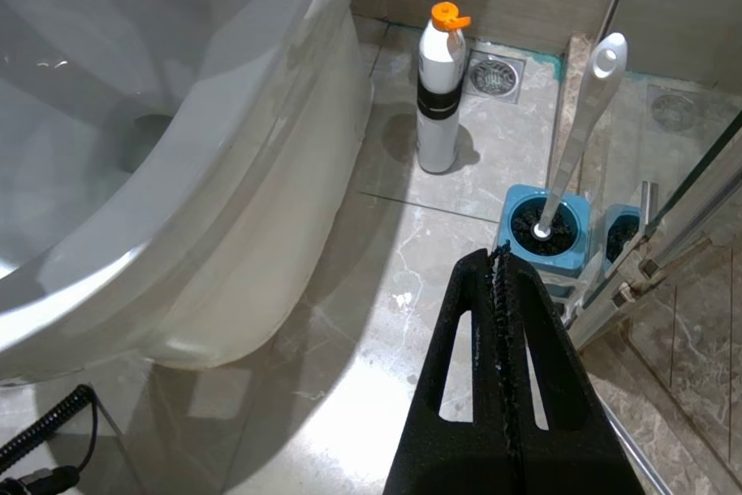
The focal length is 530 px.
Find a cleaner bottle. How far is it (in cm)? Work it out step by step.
Pixel: (438, 89)
Edge pixels: (416, 86), (462, 89)
Apparent size = √((462 − 416)² + (89 − 86)²) = 46 px
Actual size ≈ 5.6 cm
Depth = focal length × actual size ÷ apparent size = 530 × 5.6 ÷ 46 = 64.5 cm
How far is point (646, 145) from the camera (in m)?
0.81
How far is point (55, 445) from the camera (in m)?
0.63
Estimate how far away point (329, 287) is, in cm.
71.3
